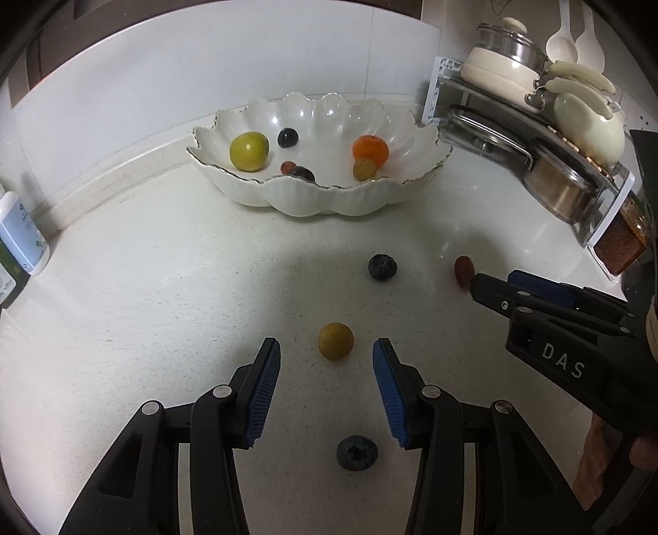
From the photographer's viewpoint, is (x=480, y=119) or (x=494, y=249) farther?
(x=480, y=119)

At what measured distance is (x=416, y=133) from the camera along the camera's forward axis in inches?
10.67

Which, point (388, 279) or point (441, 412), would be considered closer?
point (441, 412)

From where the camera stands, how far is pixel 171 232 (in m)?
0.222

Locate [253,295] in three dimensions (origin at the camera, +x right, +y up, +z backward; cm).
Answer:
(-5.4, -1.2, -18.4)

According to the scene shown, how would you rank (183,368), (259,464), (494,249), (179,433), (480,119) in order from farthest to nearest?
(480,119) → (494,249) → (183,368) → (259,464) → (179,433)

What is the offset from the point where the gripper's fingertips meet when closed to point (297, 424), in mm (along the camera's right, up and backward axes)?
(-17, -51, -1)

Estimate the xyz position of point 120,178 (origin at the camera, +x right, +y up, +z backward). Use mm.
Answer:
(-305, 149, -259)

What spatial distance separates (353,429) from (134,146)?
425 millimetres

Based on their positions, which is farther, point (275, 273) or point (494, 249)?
point (494, 249)

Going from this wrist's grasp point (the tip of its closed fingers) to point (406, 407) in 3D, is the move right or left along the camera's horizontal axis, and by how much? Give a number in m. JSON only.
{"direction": "right", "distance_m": 0.026}

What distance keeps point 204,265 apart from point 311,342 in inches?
4.46

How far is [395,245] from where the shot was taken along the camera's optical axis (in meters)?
0.221

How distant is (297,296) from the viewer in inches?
7.32

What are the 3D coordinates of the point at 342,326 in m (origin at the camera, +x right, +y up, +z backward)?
(0.010, -0.029, -0.154)

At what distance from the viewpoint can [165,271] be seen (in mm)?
193

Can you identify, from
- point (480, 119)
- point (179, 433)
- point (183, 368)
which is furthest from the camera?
point (480, 119)

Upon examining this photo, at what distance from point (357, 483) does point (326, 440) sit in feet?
0.112

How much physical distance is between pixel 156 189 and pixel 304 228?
0.229 metres

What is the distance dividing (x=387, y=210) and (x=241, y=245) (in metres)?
0.149

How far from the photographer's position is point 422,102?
431 millimetres

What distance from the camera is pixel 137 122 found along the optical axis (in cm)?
22.9

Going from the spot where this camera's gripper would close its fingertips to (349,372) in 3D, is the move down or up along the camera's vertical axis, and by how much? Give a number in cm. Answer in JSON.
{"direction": "down", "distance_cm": 2.4}

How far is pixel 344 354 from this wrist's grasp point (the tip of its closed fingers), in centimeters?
2.6

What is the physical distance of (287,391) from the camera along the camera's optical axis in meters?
0.144

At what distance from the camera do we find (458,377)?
0.150 metres

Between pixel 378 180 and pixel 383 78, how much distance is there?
38.1 cm
